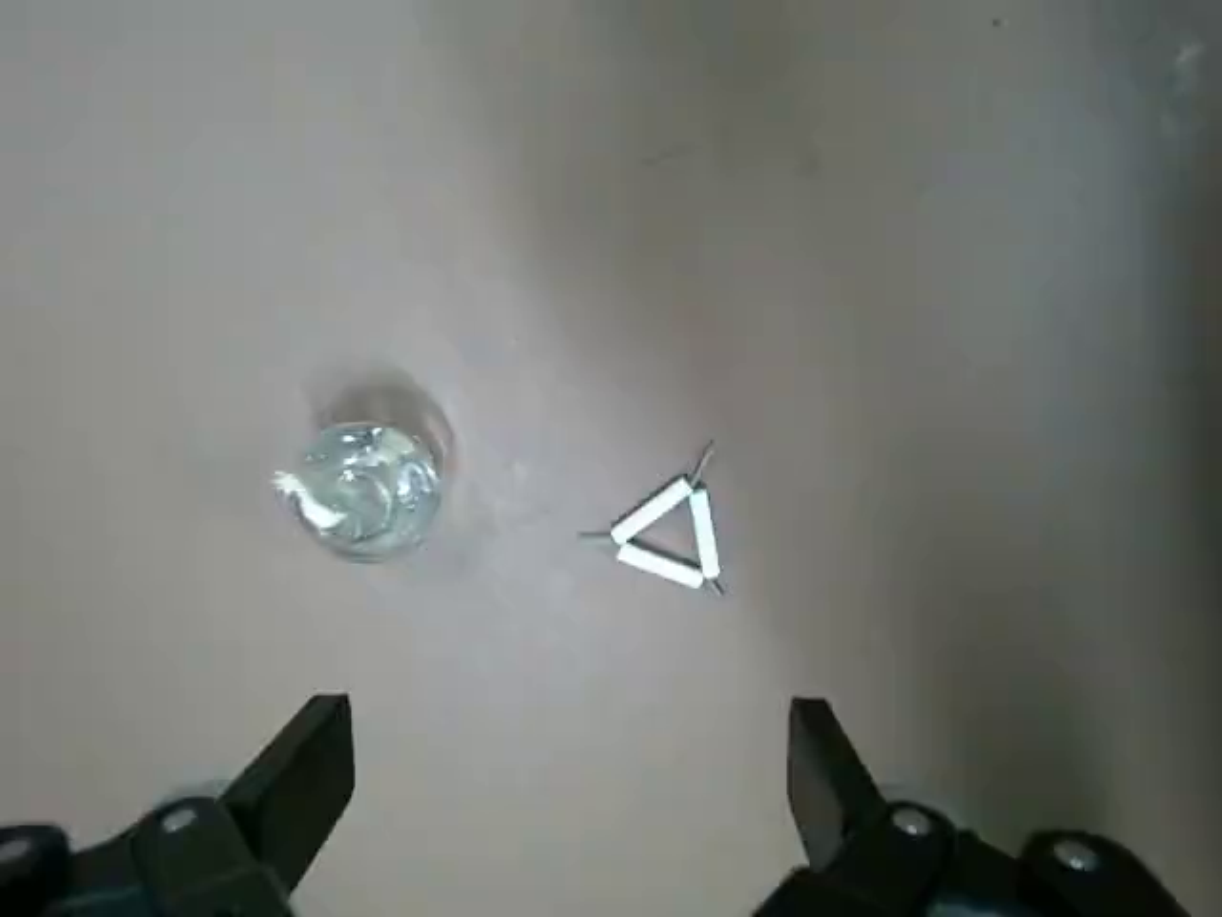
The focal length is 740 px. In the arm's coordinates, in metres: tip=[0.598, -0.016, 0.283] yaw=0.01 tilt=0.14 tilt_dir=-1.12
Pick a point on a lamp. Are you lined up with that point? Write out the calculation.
Lamp: pixel (363, 490)
Going straight down, the gripper lands at: (578, 431)
Error right in the picture ≈ -0.109 m
Error up in the picture ≈ -0.017 m
Picture right, in the arm's axes = (cos(yaw), sin(yaw)) = (cos(0.01), sin(0.01)) = (1.000, 0.010)
Picture up, in the arm's axes = (-sin(yaw), cos(yaw)) = (-0.010, 1.000)
Move = error right * picture right + error up * picture up = -0.109 * (1.000, 0.010) + (-0.017) * (-0.010, 1.000) = (-0.109, -0.018) m
Target = tip + move = (0.598, -0.016) + (-0.109, -0.018) = (0.489, -0.034) m
Length of the move = sqrt((-0.109)^2 + (-0.018)^2) = 0.110 m
Lined up (within 0.02 m)? 0.110 >= 0.02, so no
